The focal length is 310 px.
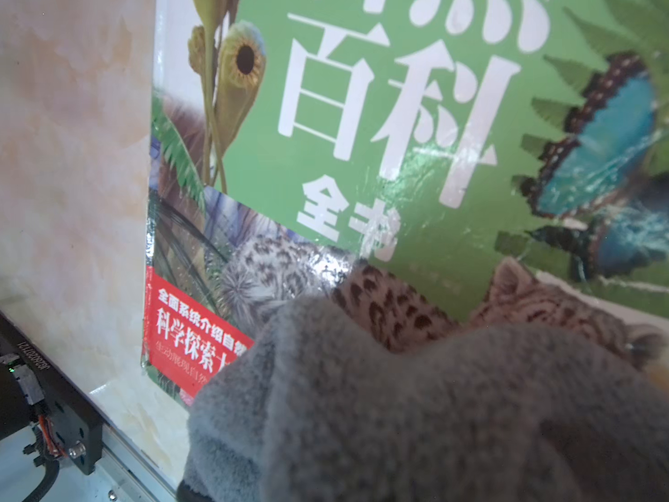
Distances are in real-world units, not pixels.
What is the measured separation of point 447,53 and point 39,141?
0.281 m

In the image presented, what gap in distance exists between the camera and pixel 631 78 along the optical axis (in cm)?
5.4

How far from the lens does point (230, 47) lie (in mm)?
103

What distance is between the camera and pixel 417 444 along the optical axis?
2.06 inches

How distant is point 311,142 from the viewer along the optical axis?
0.094m

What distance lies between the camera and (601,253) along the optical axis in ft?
0.203

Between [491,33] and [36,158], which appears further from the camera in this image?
[36,158]

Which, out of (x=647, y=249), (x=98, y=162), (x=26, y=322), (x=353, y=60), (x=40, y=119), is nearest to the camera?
(x=647, y=249)

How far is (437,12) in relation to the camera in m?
0.070

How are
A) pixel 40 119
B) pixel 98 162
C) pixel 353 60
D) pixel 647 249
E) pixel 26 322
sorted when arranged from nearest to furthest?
pixel 647 249
pixel 353 60
pixel 98 162
pixel 40 119
pixel 26 322

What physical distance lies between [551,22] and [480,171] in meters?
0.031

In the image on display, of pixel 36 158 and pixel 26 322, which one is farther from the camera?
pixel 26 322

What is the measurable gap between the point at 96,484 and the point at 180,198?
32.9 centimetres

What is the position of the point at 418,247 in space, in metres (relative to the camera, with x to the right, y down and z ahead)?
(0.024, -0.001, 0.084)

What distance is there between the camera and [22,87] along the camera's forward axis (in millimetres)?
231

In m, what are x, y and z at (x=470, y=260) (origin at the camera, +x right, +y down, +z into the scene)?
(0.037, 0.002, 0.078)

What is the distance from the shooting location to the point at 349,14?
8.1 centimetres

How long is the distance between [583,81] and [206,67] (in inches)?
4.38

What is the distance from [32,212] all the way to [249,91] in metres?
0.258

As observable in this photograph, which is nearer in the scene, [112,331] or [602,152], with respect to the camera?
[602,152]

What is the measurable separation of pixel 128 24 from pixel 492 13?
0.180 meters

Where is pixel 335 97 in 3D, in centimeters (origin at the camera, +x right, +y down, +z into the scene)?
(0.1, -4.1, 8.7)

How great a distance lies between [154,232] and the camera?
0.143 meters
